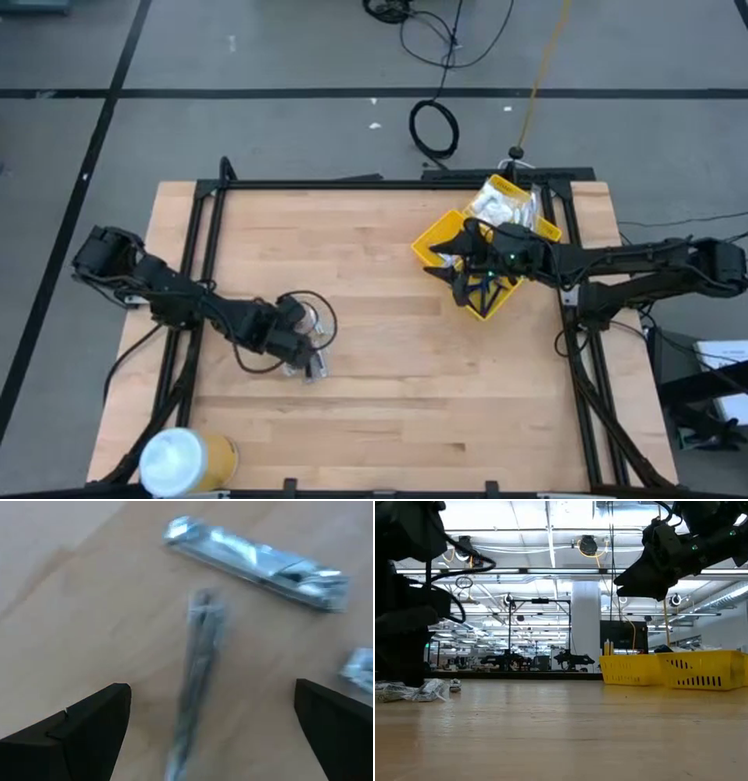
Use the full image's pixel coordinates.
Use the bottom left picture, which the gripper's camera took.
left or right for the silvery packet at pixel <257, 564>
Right.
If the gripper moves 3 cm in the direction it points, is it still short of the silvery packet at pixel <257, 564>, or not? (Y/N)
N.
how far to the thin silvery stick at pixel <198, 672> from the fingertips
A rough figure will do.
Around 1 cm.
